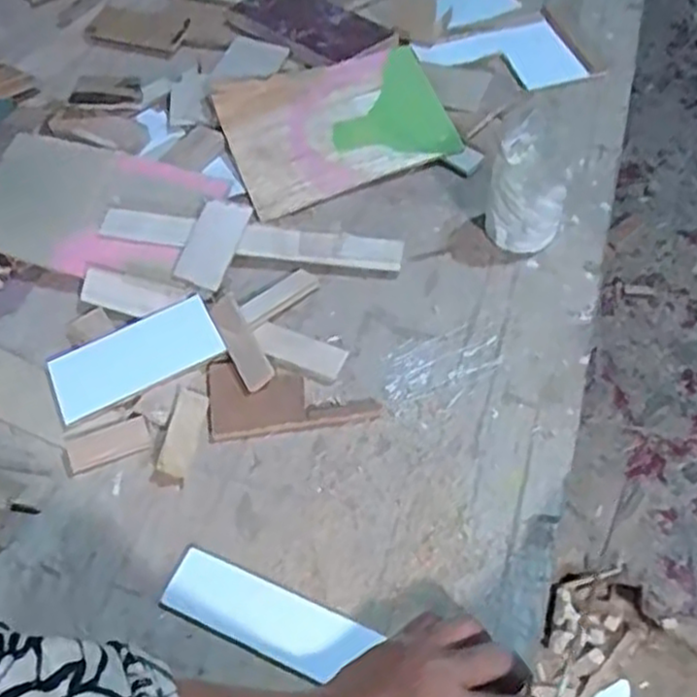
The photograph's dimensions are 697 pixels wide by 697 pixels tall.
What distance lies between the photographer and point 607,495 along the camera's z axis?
1135mm

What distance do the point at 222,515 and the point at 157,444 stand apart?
0.258 feet

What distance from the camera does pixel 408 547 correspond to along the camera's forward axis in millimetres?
518

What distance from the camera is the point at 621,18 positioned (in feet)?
2.79

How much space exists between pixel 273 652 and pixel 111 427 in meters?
0.21

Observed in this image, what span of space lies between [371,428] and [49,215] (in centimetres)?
36.7

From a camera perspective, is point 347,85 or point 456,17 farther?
point 456,17

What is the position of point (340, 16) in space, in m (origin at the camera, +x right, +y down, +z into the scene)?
(-0.009, -0.371, 0.830)

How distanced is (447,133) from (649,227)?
851 mm

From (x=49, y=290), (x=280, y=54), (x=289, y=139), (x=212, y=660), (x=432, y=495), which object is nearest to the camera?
(x=212, y=660)

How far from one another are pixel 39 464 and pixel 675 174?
4.482 feet

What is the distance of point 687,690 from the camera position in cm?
107.8

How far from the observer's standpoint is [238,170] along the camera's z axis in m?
0.72

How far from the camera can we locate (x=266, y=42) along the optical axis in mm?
806

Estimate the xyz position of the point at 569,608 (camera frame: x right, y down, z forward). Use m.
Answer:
(0.322, 0.378, 1.081)

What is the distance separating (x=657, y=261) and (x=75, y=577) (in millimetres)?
1202

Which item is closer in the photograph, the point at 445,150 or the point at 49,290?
the point at 49,290

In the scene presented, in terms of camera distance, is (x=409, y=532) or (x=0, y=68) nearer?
(x=409, y=532)

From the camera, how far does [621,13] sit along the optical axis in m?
0.86

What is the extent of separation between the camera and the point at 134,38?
0.86 meters

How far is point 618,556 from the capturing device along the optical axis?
107.6cm

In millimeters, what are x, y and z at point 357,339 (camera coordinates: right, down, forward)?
(8, -8, 619)

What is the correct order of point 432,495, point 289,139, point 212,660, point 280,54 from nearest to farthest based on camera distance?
point 212,660
point 432,495
point 289,139
point 280,54
